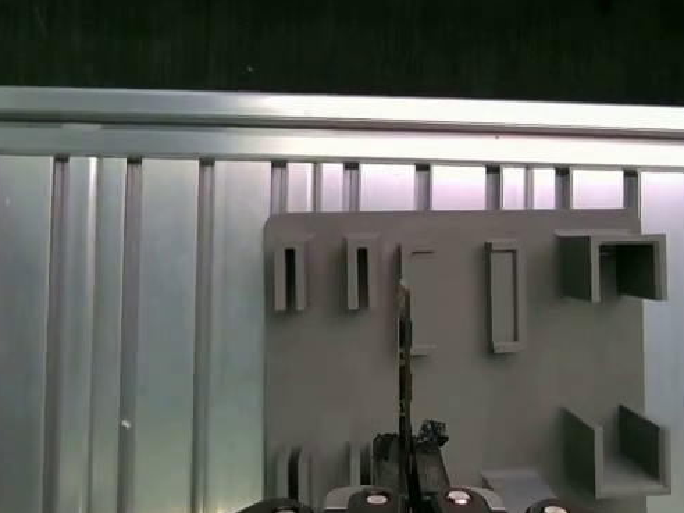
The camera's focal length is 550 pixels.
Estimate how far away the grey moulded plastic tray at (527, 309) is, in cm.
30.1
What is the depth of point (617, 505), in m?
0.297
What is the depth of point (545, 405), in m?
0.298
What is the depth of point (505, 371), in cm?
29.8
